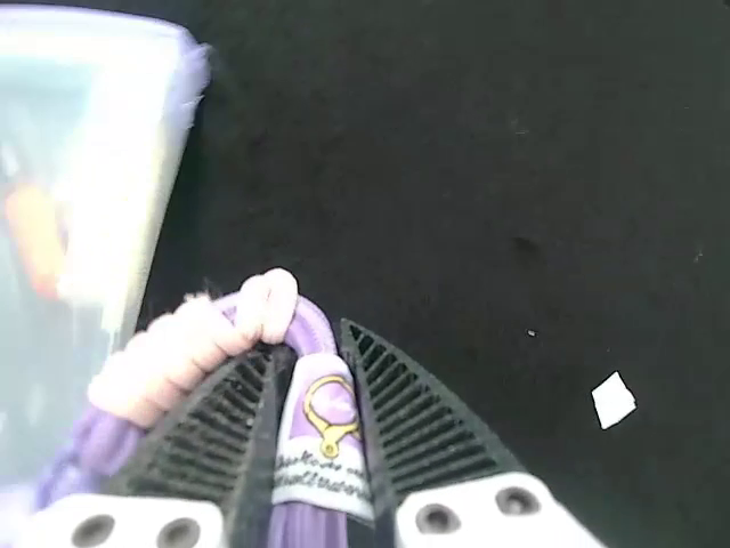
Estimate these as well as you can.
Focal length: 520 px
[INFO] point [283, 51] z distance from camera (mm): 269
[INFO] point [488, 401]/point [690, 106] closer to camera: point [488, 401]
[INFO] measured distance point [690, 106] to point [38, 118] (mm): 355
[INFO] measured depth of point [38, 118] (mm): 214
